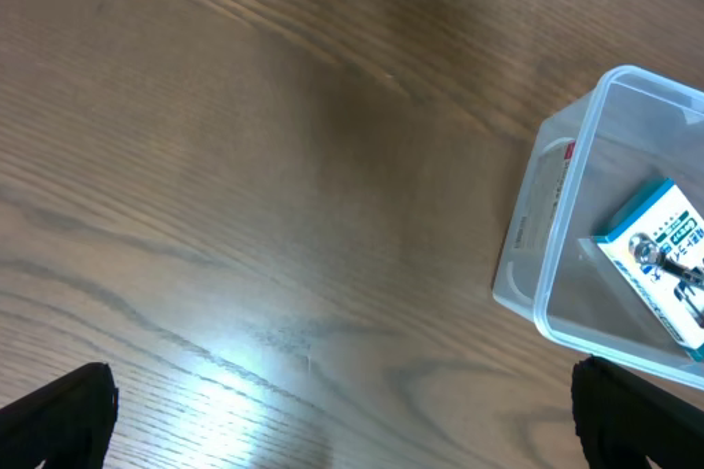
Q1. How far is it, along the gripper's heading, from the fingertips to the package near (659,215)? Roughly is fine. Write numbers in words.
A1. Twenty-five centimetres

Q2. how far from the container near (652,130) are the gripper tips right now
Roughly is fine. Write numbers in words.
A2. Thirty-eight centimetres

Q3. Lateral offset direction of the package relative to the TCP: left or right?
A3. Right

